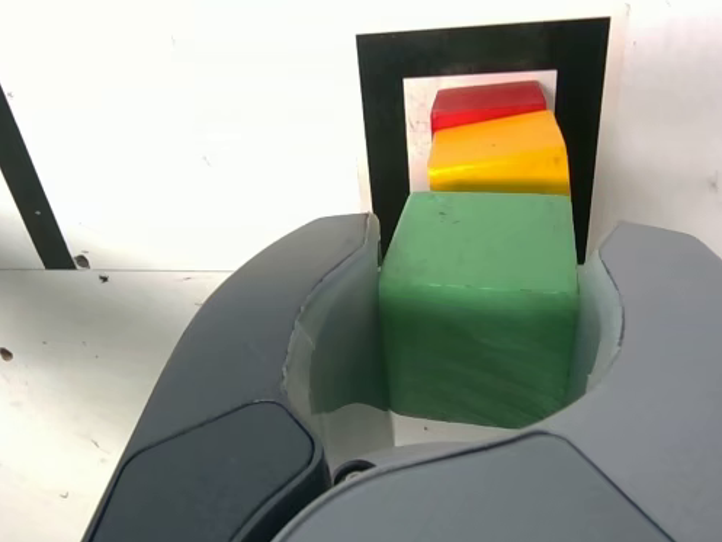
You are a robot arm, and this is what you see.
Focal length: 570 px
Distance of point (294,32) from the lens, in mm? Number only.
232
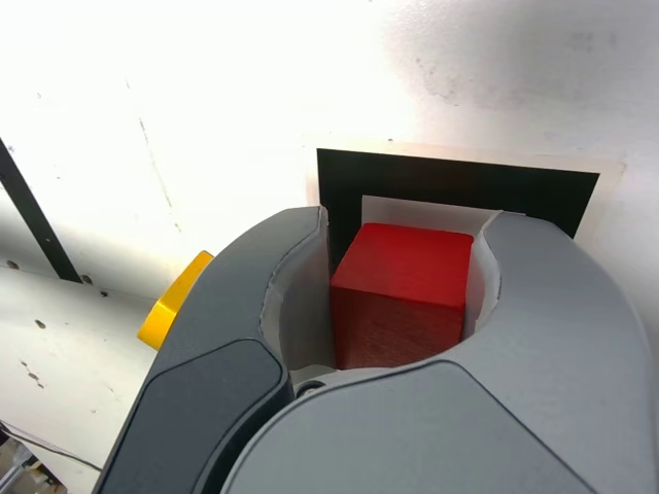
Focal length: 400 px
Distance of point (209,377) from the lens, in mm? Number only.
69
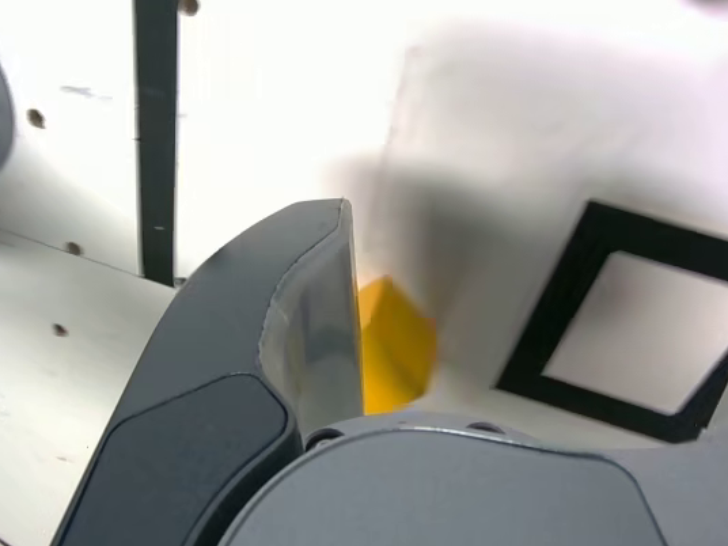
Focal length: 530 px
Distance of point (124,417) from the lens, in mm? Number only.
71
